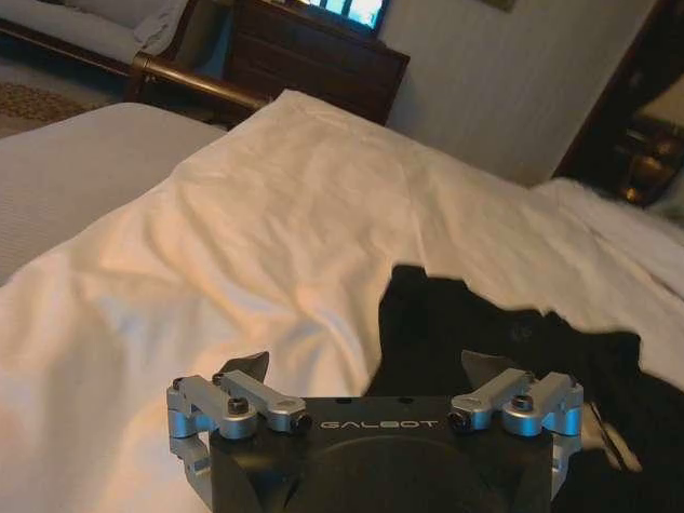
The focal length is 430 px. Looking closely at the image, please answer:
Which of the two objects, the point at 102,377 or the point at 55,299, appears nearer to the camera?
the point at 102,377

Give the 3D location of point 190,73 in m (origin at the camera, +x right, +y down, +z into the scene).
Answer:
(-0.536, -0.648, 1.515)

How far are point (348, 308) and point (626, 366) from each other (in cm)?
39.2

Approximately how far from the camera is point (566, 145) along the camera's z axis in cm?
349.5

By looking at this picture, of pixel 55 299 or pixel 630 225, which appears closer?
pixel 55 299

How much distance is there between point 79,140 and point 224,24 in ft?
7.576

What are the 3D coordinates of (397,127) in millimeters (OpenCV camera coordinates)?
(446, -1037, 3449)

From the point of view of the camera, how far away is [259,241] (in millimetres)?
522

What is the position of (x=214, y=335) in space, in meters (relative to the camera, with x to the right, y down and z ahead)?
(-0.110, 0.068, 0.369)

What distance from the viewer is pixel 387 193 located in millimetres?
852

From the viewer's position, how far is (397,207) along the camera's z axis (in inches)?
31.61

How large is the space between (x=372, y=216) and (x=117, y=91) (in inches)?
112.80

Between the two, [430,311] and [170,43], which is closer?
[430,311]

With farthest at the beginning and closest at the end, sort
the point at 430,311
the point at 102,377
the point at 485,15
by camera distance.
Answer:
the point at 485,15 → the point at 430,311 → the point at 102,377

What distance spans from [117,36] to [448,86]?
2.307 m

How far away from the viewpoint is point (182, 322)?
367mm

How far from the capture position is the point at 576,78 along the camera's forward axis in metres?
3.266

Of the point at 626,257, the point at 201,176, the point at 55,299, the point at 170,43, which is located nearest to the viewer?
the point at 55,299

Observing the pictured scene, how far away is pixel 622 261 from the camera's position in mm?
1152

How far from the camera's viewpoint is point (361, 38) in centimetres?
274.3

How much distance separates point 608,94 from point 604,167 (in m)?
0.546

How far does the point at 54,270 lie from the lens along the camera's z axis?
1.191ft

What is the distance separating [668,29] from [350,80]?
223.8 centimetres
